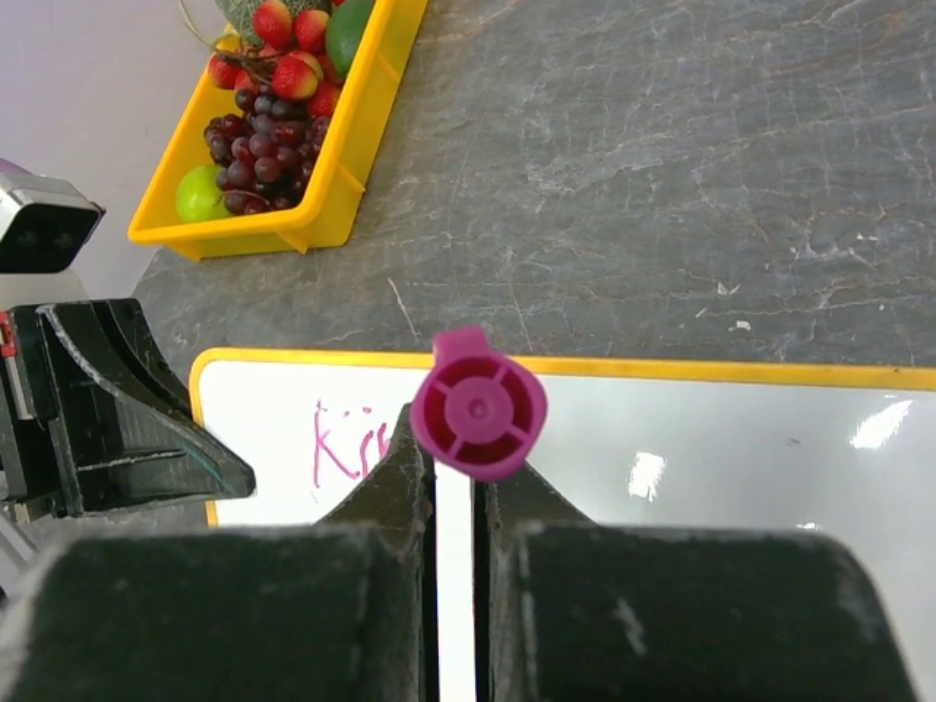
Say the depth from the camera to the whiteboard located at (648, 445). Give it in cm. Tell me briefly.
18 cm from the camera.
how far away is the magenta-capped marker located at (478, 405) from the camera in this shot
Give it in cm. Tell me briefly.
Somewhere near 8 cm.
